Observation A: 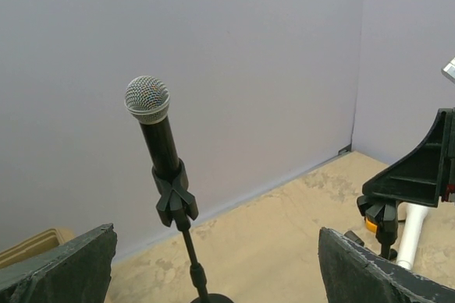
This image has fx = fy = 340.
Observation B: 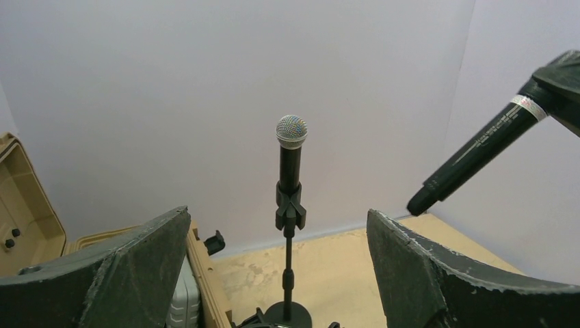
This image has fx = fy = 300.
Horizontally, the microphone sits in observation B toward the right.
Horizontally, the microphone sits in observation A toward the left.
